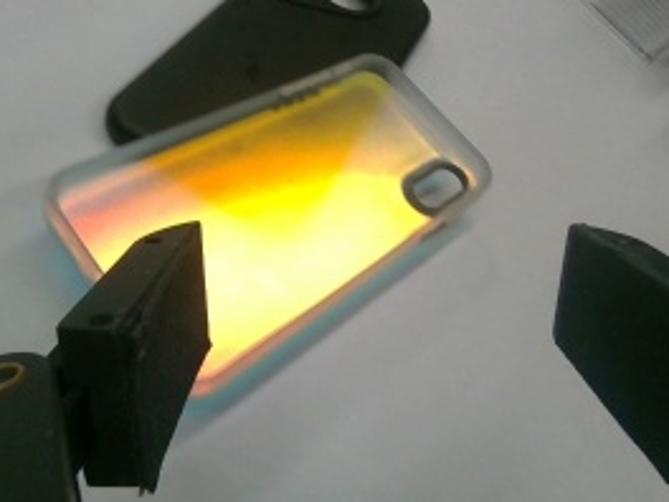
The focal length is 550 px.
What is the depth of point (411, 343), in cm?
18.9
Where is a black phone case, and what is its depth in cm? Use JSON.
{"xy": [277, 31], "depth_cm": 22.4}
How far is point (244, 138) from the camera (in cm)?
19.8
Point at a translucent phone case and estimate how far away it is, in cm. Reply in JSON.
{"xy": [325, 171], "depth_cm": 20.5}
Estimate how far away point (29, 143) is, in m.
0.17
